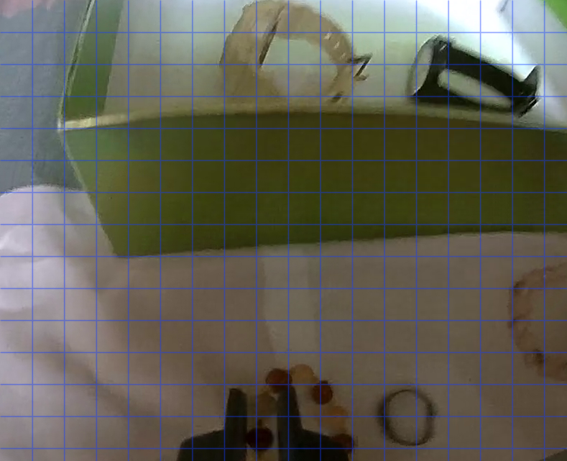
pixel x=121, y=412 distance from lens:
12.7cm.
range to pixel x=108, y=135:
10.0cm.
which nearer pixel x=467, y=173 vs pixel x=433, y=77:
Pixel x=467, y=173.
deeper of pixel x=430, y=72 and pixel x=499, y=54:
Pixel x=499, y=54.
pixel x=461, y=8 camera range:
28.1cm.
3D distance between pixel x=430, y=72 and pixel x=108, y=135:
15.5cm.
